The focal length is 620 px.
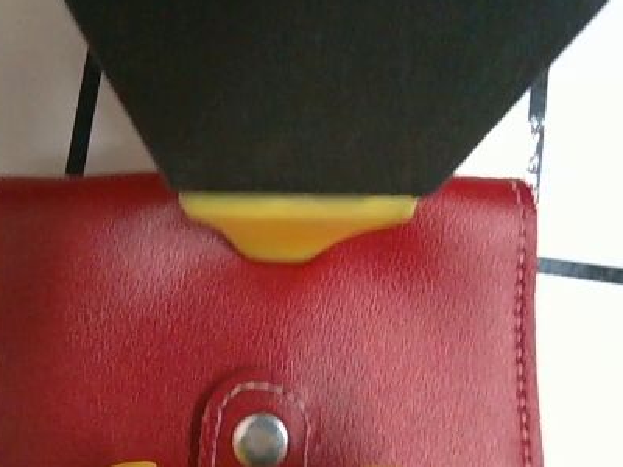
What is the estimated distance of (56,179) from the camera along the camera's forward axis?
0.376ft

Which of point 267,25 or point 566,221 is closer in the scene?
point 267,25

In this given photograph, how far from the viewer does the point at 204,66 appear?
66 millimetres

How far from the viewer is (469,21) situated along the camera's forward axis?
0.209 ft

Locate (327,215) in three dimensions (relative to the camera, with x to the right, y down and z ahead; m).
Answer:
(0.002, -0.002, 0.086)

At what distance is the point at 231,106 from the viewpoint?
0.230ft

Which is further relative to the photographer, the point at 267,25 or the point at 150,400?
the point at 150,400

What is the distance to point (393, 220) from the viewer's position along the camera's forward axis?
0.089 meters

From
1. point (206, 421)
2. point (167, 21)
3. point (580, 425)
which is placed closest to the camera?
point (167, 21)

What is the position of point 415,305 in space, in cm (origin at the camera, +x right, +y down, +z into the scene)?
(1.9, 1.4, 11.8)

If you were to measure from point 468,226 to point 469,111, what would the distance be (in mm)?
51

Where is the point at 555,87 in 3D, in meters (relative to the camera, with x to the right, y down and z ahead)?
(0.055, -0.033, 0.149)

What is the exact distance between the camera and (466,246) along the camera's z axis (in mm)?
122

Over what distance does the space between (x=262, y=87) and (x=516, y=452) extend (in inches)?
3.40

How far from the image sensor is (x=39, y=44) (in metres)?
0.133

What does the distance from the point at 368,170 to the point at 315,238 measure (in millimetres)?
25

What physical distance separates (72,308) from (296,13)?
0.071 metres

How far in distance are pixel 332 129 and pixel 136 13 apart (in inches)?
1.01

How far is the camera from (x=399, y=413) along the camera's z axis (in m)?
0.114

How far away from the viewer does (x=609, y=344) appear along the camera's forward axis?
0.139 m

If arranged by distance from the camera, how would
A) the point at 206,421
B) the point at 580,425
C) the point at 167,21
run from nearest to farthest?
the point at 167,21, the point at 206,421, the point at 580,425

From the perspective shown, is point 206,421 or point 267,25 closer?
point 267,25

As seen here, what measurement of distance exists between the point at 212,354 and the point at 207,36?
0.064 m
